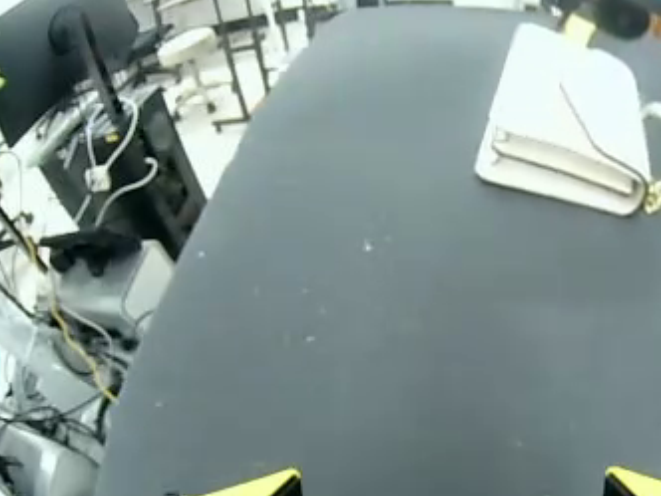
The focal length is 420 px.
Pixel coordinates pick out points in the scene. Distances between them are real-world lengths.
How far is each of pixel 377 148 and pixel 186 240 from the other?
3.811ft

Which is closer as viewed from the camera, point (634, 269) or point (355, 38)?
point (634, 269)

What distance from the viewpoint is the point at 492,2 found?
2387mm

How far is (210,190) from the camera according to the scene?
1727 mm

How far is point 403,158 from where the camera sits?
1.205 feet

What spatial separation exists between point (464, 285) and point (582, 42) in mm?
297

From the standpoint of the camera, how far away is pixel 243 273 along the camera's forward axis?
0.31m

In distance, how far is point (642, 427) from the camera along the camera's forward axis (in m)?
0.17

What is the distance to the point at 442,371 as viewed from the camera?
22.7 centimetres

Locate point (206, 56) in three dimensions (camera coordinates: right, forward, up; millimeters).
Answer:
(-1033, 2942, 1464)

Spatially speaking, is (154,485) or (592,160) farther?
(592,160)

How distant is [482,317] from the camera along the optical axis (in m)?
0.24

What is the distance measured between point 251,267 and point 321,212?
7.0 cm

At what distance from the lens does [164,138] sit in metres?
1.31

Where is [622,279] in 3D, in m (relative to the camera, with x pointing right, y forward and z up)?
(0.200, 0.242, -0.016)

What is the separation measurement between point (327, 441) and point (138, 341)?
1.02m

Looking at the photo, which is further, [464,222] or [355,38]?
[355,38]
